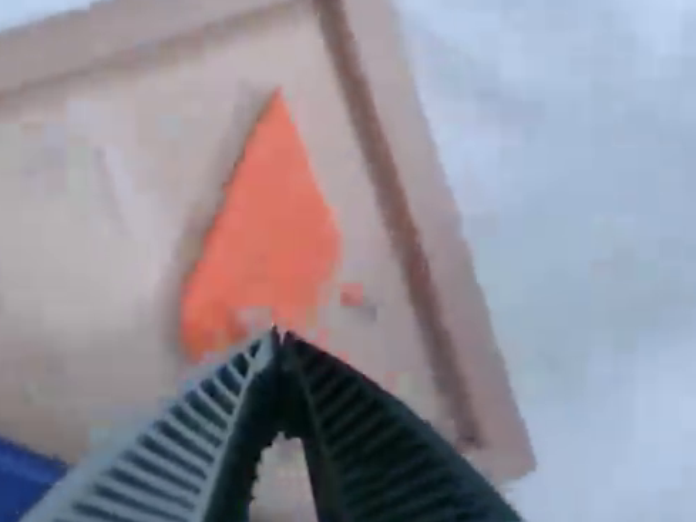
1. between the wooden tray @ x=120, y=16 and the surface at x=436, y=454 which is further from camera
A) the wooden tray @ x=120, y=16 B) the surface at x=436, y=454
A)
2. distance camera the surface at x=444, y=357
A) 67 millimeters B) 320 millimeters C) 146 millimeters D) 701 millimeters
C)
3. Camera-to-surface at x=329, y=161 range?
A) 244 millimeters B) 755 millimeters C) 429 millimeters D) 139 millimeters
D)
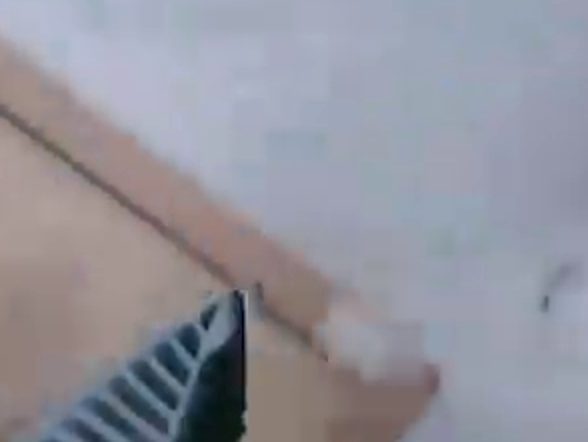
4. distance camera the surface at x=511, y=371
A) 184 millimeters B) 52 millimeters C) 98 millimeters
A)
5. Camera-to-surface at x=143, y=127 range?
A) 176 millimeters B) 98 millimeters
A)
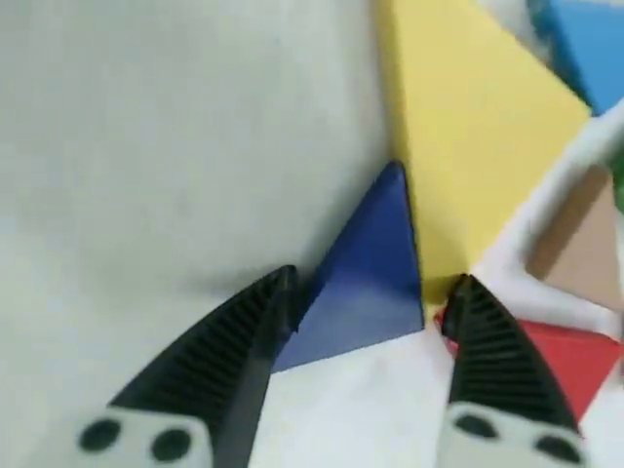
6. distance camera the surface at x=553, y=58
A) 216 millimeters B) 105 millimeters C) 74 millimeters D) 151 millimeters
B)
7. Camera-to-small triangle @ x=365, y=312 range?
A) 67 millimeters B) 120 millimeters
B)
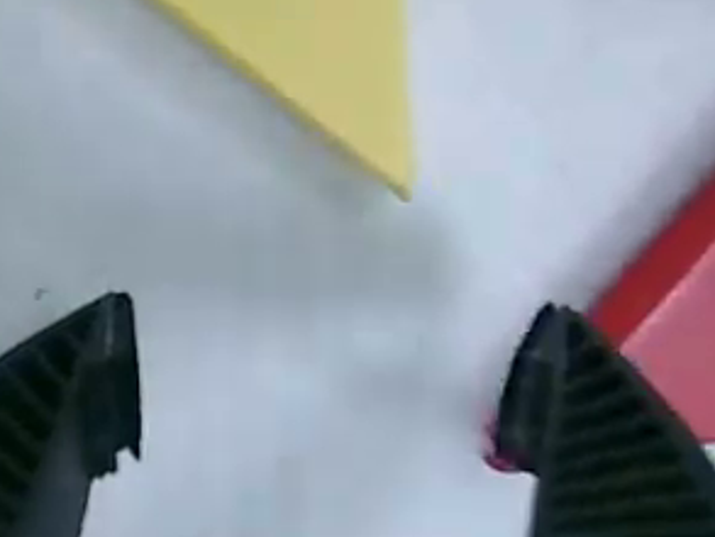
8. distance camera the surface at x=359, y=218
A) 283 millimeters B) 59 millimeters C) 624 millimeters D) 129 millimeters
D)
9. Camera-to-surface at x=503, y=25 range?
A) 240 millimeters B) 126 millimeters
B)
